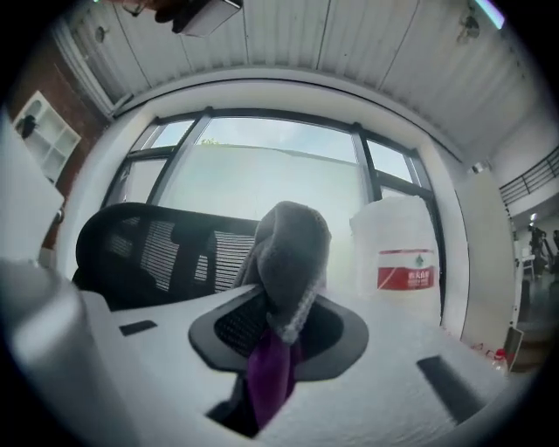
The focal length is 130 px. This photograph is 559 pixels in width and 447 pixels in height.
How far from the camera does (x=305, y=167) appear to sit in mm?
1013

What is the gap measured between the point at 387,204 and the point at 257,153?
1017mm

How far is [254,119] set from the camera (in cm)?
123.9

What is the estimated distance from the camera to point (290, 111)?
118.0 cm

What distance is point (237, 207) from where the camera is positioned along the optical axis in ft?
2.953

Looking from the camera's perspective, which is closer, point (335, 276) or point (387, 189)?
point (335, 276)

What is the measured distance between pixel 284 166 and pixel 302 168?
0.148 metres

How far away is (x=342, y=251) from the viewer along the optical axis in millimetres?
844

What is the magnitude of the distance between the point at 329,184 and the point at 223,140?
3.540 feet

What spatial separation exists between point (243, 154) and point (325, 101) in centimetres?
97.9

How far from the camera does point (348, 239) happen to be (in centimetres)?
86.9

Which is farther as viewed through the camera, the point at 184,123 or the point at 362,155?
the point at 184,123

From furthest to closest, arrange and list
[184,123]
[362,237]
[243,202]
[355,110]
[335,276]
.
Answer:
[184,123] → [355,110] → [243,202] → [335,276] → [362,237]

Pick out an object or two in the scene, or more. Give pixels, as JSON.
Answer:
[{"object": "grey cloth", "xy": [290, 254]}]

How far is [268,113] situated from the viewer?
1.196 metres

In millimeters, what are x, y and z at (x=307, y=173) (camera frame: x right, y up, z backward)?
(213, 368, -998)

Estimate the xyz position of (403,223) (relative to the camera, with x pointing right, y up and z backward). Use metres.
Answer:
(0.335, -0.011, -0.286)

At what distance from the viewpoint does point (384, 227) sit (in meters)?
0.312
